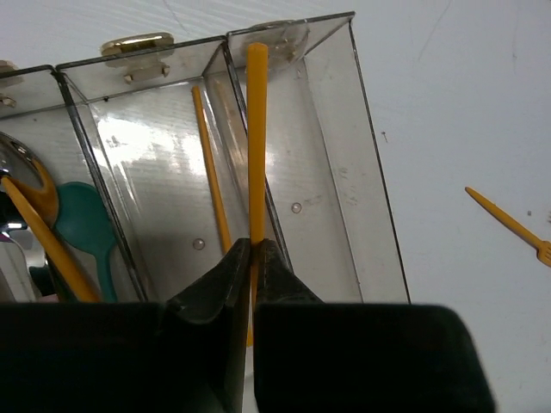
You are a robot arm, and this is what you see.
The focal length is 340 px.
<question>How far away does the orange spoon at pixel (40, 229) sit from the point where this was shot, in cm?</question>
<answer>18.8 cm</answer>
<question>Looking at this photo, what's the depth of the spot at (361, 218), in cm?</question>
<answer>25.3 cm</answer>
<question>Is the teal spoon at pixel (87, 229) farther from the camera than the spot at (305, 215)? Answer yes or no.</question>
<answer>no</answer>
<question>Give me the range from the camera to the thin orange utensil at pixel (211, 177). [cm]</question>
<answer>23.3 cm</answer>
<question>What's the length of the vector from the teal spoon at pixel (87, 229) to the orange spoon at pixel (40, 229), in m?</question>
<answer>0.024 m</answer>
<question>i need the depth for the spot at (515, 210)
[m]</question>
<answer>0.347 m</answer>
